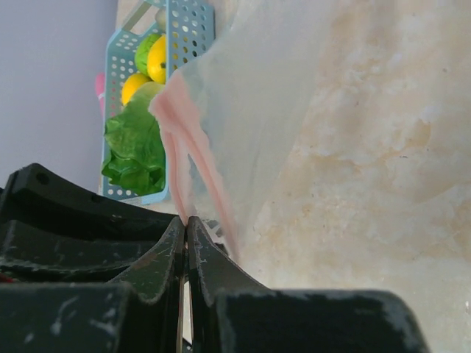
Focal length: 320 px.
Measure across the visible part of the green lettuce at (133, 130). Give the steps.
Actual size ≈ 12.7 cm
Edges: (133, 95), (133, 191)
Size in the image = 191 - 95 = 96 px
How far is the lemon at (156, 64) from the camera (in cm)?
43.2
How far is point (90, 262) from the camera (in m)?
0.16
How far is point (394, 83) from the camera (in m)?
0.25
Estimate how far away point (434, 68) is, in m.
0.23
